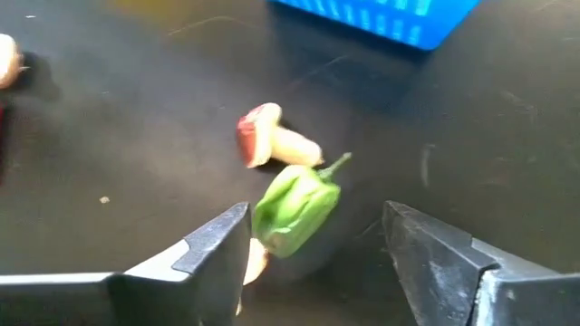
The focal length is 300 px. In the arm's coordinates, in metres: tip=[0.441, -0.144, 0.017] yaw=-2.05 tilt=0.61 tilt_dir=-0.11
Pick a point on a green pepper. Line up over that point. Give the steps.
Green pepper: at (295, 208)
Going straight down, the gripper lands at: (324, 213)
Gap right in the picture ≈ -0.010 m
Gap up in the picture ≈ 0.002 m
Picture right, in the arm's axes = (cos(yaw), sin(yaw)) = (cos(-2.05), sin(-2.05)) = (-0.461, -0.887)
Picture up, in the arm's axes = (-sin(yaw), cos(yaw)) = (0.887, -0.461)
Move = gap right × picture right + gap up × picture up = -0.010 × (-0.461, -0.887) + 0.002 × (0.887, -0.461) = (0.006, 0.008) m
New position = tip + move = (0.441, -0.144) + (0.006, 0.008) = (0.447, -0.136) m
Length of the move = √(0.006² + 0.008²) = 0.010 m
Lined up before moving (within 0.02 m)? 0.010 < 0.02, so yes
